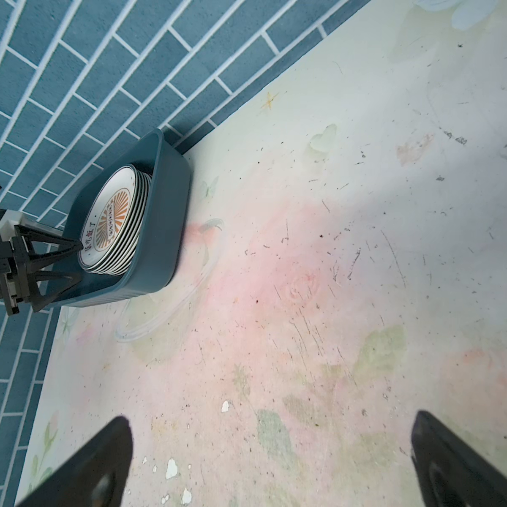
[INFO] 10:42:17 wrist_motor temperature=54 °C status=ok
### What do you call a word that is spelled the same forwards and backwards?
A word spelled the same forwards and backwards is called a palindrome.

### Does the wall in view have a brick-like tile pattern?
Yes, the wall has a pattern of rectangular tiles with light lines between them.

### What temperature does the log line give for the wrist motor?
The log line gives a wrist motor temperature of 54 °C.

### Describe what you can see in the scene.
A worn, pale surface with faded pink and green patches, scratches and dark specks fills most of the view, next to a blue tiled wall. A blue-grey container holding a stack of round, patterned dishes sits by the wall, with a dark mechanical object beside it. Two dark gripper fingers show at the bottom of the view.

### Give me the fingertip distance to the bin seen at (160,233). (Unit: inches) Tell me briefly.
13.8 inches.

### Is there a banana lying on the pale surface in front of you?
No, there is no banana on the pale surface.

